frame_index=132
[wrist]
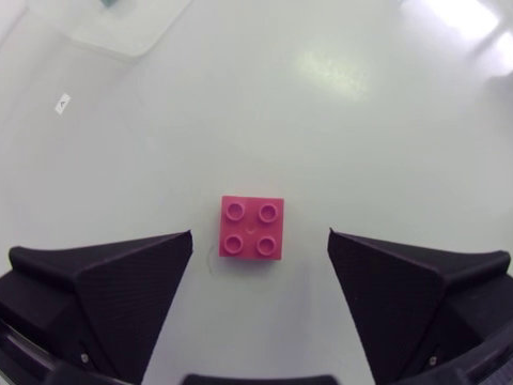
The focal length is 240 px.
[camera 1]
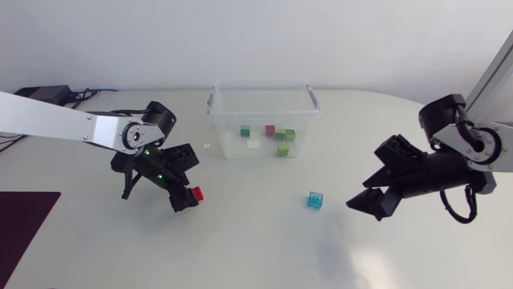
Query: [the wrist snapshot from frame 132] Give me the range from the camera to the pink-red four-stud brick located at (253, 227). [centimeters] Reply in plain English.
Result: About 12.1 centimeters.
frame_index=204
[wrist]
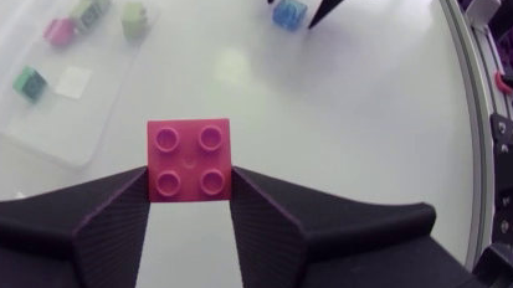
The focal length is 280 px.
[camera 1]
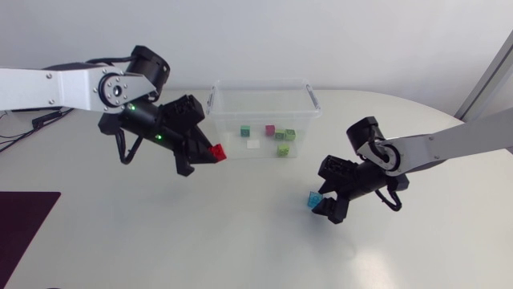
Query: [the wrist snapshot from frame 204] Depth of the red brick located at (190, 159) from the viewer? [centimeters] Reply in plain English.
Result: The camera is 10.8 centimeters from the red brick located at (190, 159).
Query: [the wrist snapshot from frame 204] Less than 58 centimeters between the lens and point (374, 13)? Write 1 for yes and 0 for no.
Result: 1
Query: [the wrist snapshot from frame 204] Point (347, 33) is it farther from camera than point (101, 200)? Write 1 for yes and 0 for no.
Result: 1
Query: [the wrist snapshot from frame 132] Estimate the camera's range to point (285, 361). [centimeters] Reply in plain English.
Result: It's 12.9 centimeters away.
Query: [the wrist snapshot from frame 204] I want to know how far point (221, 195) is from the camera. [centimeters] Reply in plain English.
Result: Point (221, 195) sits about 10.9 centimeters away.
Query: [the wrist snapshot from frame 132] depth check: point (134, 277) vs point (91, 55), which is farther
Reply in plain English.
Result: Point (91, 55) lies farther out.
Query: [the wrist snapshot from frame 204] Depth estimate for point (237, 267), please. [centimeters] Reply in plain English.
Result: I'd say 22.9 centimeters.
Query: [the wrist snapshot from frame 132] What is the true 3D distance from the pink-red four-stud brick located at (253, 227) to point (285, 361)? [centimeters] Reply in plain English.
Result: ~9.4 centimeters
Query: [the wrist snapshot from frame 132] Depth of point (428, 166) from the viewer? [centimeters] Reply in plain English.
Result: Estimated at 13.6 centimeters.
